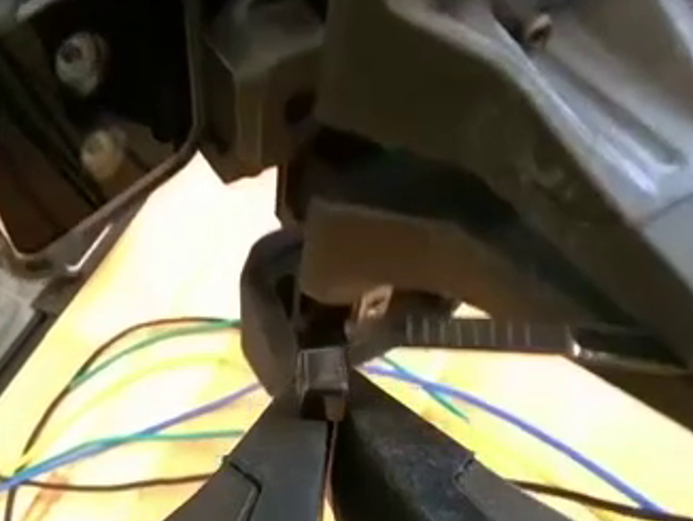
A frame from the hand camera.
For the jaws to reach the small dark block at x=319, y=366, they need to travel 5 mm left, 8 mm up and 5 mm back.
